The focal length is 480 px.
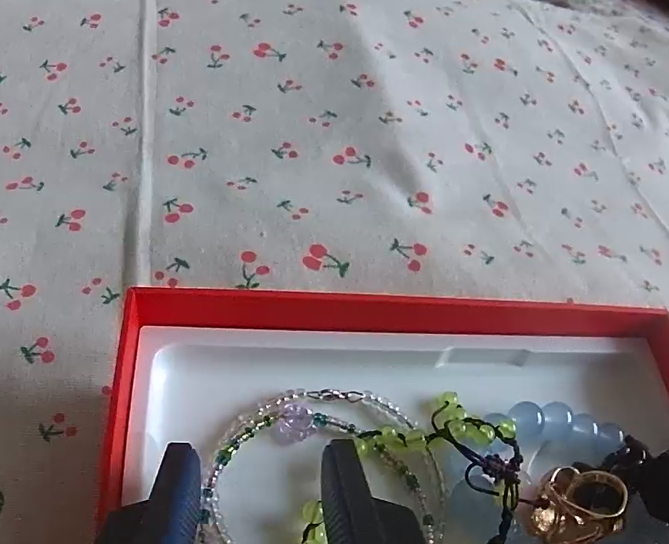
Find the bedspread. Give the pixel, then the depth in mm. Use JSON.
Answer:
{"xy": [267, 131], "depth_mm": 279}

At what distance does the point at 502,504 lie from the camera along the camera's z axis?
131 millimetres

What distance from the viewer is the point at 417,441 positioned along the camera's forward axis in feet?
0.478

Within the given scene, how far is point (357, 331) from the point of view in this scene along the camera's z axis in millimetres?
163

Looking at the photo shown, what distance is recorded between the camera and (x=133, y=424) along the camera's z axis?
0.130 metres

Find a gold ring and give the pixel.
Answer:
[579, 509]

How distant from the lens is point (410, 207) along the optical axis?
10.30 inches

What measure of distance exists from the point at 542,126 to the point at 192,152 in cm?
21.8

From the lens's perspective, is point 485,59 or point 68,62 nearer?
point 68,62

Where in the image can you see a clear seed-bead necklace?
(216, 511)

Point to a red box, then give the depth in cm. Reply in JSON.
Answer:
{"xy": [390, 306], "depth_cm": 15.8}

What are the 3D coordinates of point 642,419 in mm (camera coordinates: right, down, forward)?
(104, 47, 165)

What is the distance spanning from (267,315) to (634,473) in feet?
0.374

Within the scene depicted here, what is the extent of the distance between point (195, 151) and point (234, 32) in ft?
0.309

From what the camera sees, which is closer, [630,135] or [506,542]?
[506,542]

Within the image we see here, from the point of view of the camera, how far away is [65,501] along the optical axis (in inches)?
5.81

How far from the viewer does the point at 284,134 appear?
280 mm

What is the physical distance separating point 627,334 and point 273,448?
0.418 ft

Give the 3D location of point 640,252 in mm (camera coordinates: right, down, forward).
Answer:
(172, -13, 284)

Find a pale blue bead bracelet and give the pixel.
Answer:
(567,424)

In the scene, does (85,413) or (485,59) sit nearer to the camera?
(85,413)

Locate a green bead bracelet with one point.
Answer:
[390,440]

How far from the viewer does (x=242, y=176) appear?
10.13 inches
